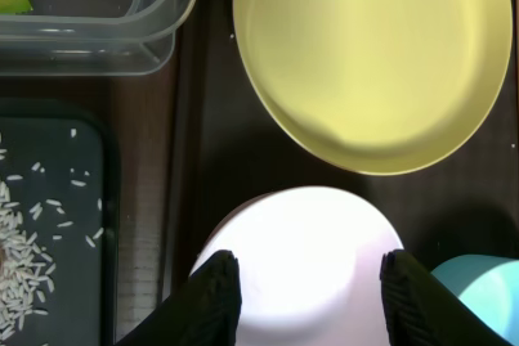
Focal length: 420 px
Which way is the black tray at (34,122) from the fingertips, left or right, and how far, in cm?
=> left: 13.0 centimetres
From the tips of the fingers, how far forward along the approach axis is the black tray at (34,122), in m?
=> 0.108 metres
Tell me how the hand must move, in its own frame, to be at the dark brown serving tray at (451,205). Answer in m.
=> right: 0.100 metres, then down: 0.105 metres, then forward: 0.164 metres
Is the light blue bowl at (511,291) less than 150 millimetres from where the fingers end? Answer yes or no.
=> no
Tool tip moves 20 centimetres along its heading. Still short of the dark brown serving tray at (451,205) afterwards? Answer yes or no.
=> no
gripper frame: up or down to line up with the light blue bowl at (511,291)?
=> down
